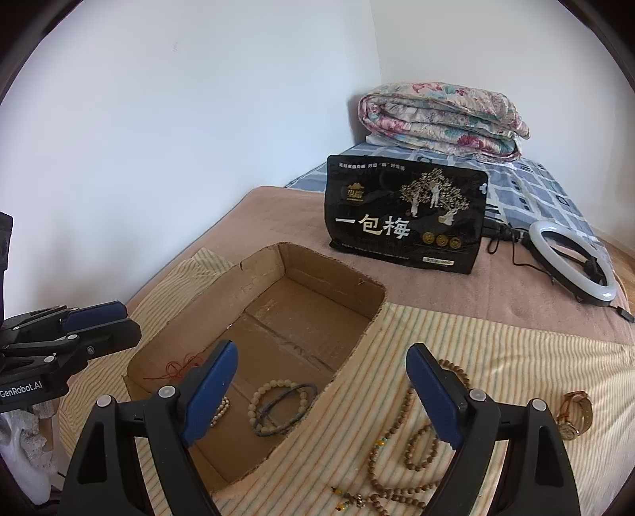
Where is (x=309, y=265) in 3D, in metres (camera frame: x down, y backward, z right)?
(-0.012, -0.305, -0.012)

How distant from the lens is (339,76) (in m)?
0.746

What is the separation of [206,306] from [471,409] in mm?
275

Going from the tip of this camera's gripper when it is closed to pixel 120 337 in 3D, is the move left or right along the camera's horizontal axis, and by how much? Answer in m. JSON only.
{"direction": "left", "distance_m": 0.125}

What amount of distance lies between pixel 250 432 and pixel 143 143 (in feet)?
1.599

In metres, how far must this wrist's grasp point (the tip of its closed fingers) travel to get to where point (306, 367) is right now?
0.130

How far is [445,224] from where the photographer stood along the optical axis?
29.9 centimetres

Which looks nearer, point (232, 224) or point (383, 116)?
point (232, 224)

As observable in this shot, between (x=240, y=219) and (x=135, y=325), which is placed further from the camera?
(x=240, y=219)

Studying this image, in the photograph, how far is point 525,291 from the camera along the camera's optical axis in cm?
27.6

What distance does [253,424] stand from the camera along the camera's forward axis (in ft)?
0.648

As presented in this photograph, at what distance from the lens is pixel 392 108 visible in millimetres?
808

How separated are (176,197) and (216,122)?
19.3 centimetres

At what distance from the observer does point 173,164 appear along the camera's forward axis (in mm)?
388

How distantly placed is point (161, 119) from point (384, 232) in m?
0.462

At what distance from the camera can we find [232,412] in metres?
0.211

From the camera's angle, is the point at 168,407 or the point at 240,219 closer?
the point at 168,407

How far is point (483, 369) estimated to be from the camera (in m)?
0.209

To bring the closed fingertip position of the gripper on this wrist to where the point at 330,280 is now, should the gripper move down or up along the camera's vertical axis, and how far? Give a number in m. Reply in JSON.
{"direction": "up", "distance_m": 0.030}

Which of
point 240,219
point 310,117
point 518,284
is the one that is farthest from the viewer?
point 310,117

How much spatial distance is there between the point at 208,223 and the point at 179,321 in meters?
0.340

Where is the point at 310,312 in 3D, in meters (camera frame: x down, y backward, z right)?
(0.045, -0.295, -0.011)

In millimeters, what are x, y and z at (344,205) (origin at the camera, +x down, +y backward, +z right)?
(-104, -351, 37)

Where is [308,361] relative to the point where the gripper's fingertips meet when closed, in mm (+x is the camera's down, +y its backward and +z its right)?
(55, -119, -13)

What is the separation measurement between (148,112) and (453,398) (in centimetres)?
54.9

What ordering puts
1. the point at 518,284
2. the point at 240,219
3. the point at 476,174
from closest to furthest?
the point at 476,174 < the point at 518,284 < the point at 240,219

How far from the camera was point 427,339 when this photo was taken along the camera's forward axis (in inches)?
9.92
